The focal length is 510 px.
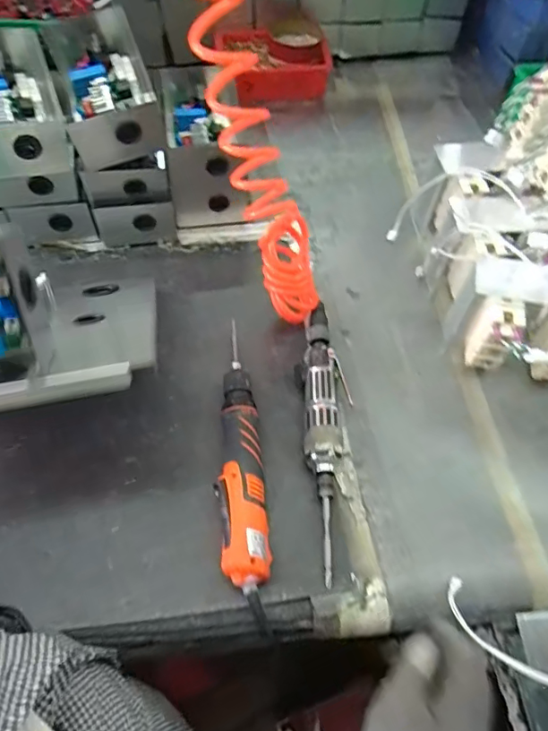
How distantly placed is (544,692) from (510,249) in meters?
0.459

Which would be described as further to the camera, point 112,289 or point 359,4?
point 359,4

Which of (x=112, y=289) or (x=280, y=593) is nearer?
(x=280, y=593)

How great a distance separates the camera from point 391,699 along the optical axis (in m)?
0.379

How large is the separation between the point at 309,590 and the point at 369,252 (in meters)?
0.472

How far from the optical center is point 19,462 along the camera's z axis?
560mm

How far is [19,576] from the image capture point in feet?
1.642

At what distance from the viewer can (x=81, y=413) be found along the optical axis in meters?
0.586

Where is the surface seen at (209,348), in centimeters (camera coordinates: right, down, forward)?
(-8.1, -2.2, 63.9)

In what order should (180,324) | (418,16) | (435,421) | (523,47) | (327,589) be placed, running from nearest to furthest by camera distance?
(327,589)
(435,421)
(180,324)
(523,47)
(418,16)

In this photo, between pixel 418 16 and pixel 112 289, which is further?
pixel 418 16

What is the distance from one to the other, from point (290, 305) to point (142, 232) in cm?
24.9

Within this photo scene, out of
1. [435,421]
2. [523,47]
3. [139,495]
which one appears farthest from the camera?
[523,47]

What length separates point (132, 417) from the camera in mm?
586

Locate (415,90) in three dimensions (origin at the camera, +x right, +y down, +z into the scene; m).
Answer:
(0.296, -0.575, 1.063)

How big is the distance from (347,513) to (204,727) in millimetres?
879

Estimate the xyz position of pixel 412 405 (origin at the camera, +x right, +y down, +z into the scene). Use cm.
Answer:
(16.6, 4.8, 60.8)

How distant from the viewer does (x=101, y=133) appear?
0.574 metres

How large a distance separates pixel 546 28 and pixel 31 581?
3.738 feet

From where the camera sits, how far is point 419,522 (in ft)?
1.768

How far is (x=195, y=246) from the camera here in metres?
0.734

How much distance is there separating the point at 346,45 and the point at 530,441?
0.847m

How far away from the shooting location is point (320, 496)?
0.522 meters
